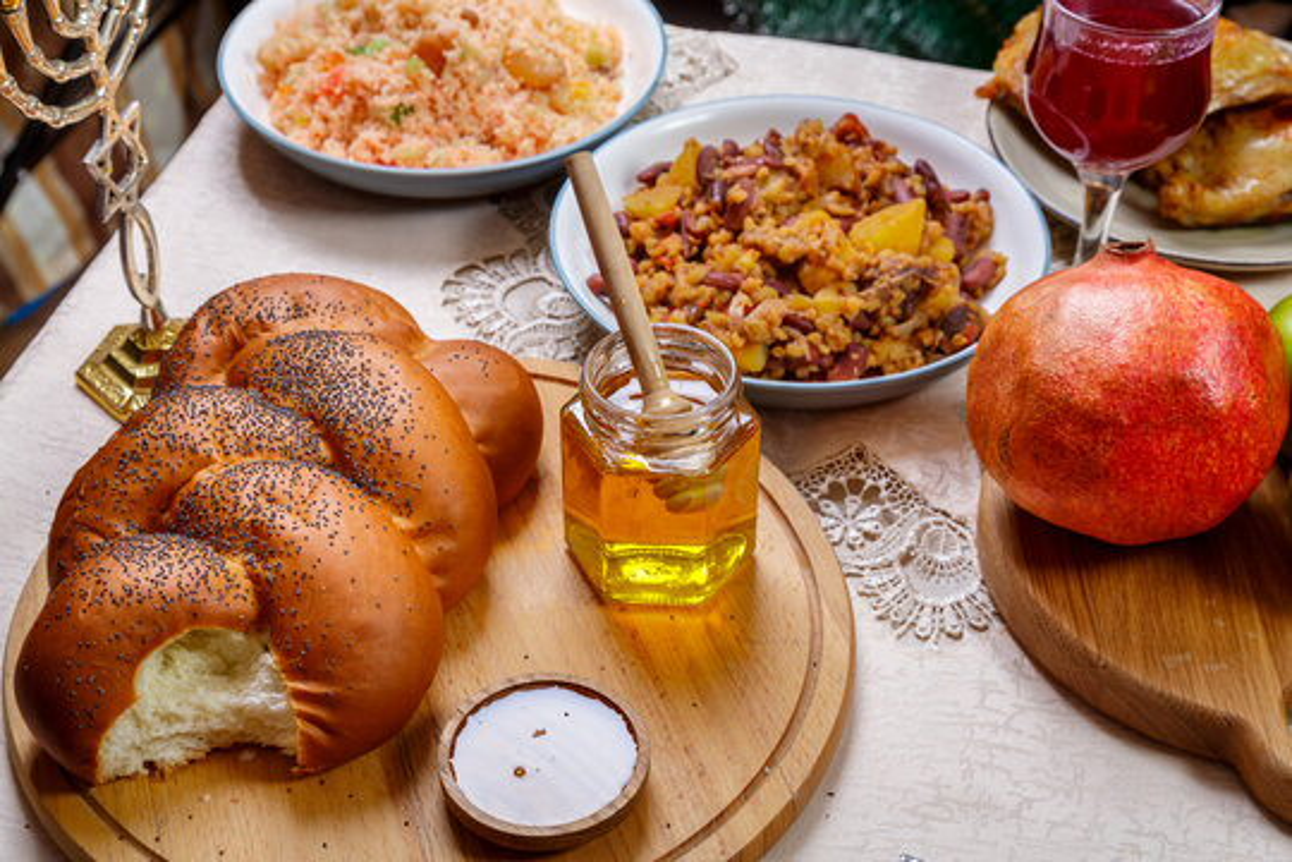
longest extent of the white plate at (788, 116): 9 inches
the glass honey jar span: 4 inches
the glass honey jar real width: 3 inches
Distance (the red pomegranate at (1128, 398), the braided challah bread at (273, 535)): 11 inches
